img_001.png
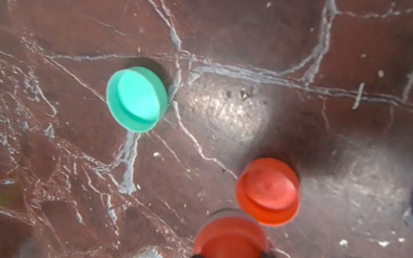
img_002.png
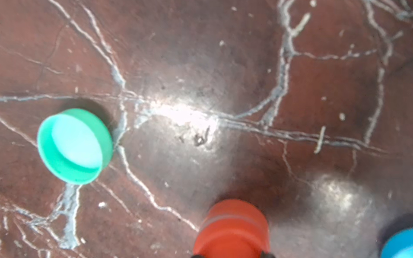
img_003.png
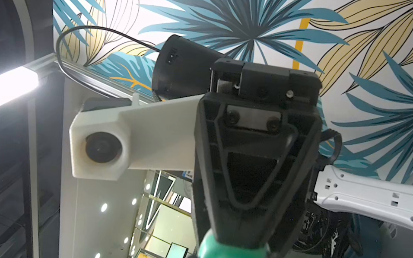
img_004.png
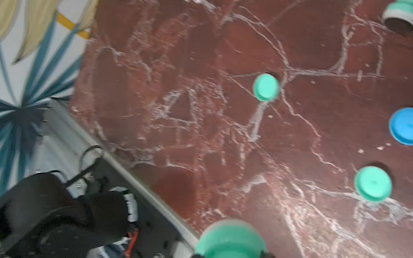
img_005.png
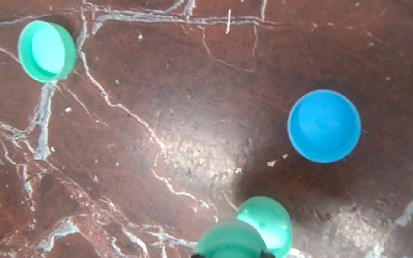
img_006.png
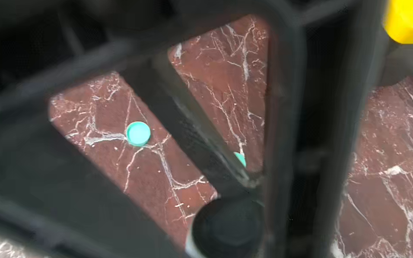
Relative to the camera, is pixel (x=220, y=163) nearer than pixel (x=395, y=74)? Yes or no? Yes
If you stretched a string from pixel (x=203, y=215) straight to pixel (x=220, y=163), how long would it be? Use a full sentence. Measured point to point, pixel (x=203, y=215) and pixel (x=220, y=163) are 1.6 centimetres apart.
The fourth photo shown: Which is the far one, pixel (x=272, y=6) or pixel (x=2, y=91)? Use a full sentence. Depth comparison of pixel (x=272, y=6) and pixel (x=2, y=91): the farther is pixel (x=2, y=91).
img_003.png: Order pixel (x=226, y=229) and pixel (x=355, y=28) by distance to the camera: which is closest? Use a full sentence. Comparing pixel (x=226, y=229) with pixel (x=355, y=28), the nearer to the camera is pixel (x=226, y=229).
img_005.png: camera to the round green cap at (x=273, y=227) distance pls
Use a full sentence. The estimated depth of the round green cap at (x=273, y=227) from the camera is 12.7 centimetres.
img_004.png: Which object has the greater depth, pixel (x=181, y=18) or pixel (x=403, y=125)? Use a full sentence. Between pixel (x=181, y=18) and pixel (x=403, y=125), the object deeper in the scene is pixel (x=181, y=18).
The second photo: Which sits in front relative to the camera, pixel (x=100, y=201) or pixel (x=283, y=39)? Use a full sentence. The nearer to the camera, of pixel (x=100, y=201) and pixel (x=283, y=39), is pixel (x=283, y=39).
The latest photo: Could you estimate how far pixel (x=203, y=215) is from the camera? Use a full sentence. From where the picture was taken, pixel (x=203, y=215) is about 8.4 centimetres away.
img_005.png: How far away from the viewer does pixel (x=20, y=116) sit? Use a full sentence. Along the camera's viewing axis, pixel (x=20, y=116) is 16.5 centimetres out.
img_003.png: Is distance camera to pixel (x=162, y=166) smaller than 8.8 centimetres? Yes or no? No
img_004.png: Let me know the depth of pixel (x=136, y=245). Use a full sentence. The camera is separated from pixel (x=136, y=245) by 41.0 centimetres.
